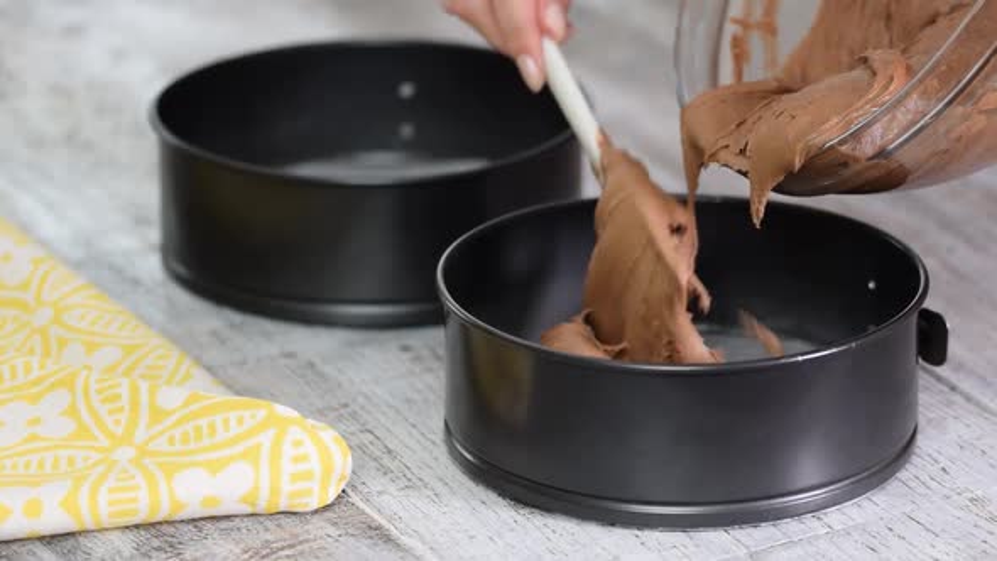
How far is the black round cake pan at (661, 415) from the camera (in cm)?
98.1
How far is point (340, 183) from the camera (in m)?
1.191
